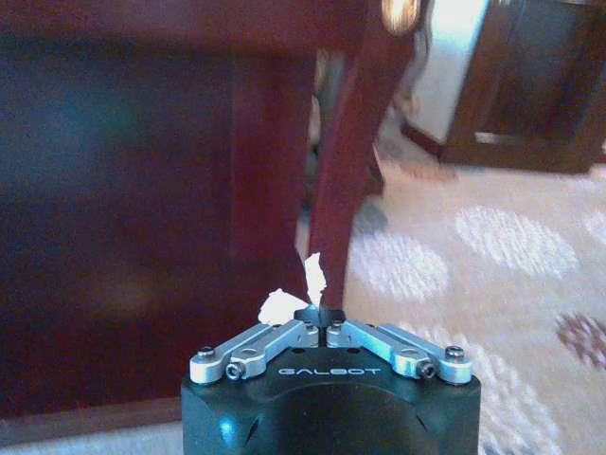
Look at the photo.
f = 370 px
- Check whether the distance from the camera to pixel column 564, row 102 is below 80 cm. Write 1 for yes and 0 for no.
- 0
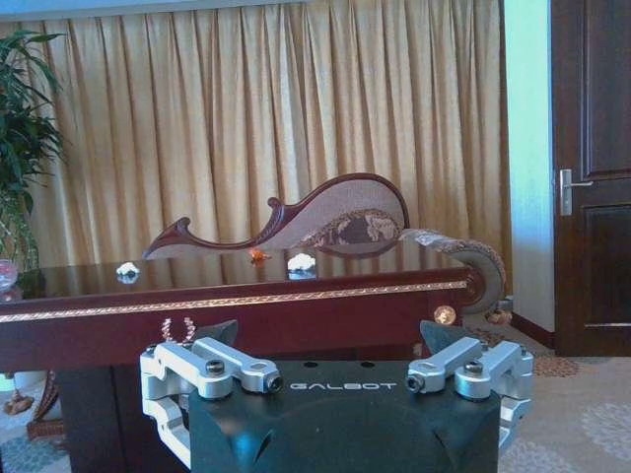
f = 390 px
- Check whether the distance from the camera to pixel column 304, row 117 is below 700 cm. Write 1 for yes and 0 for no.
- 1
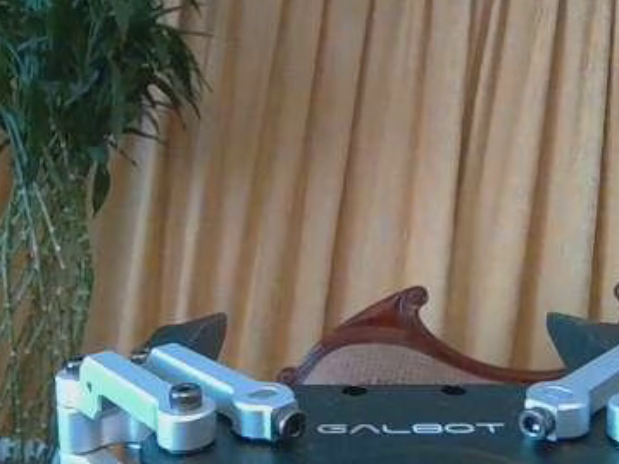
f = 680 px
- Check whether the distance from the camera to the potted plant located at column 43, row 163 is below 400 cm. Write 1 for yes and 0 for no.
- 1
